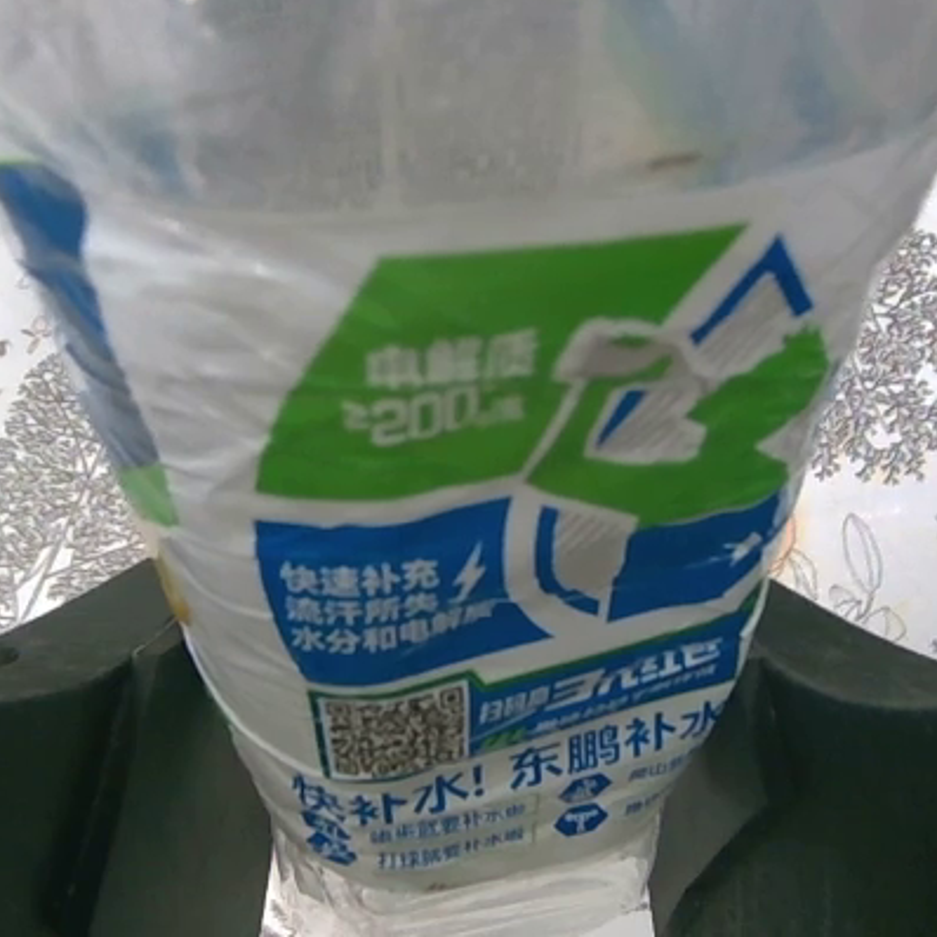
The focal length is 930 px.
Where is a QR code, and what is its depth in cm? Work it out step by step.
Location: (408, 735)
Edge pixels: (325, 740), (466, 727)
Apparent size = √((466 - 325)² + (740 - 727)²) = 142 px
Actual size ≈ 1.0 cm
Distance from the camera = focal length · actual size / apparent size = 930 · 1.0 / 142 = 6.5 cm
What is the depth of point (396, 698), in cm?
6.4
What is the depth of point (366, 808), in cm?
7.4
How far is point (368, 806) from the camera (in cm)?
7.4
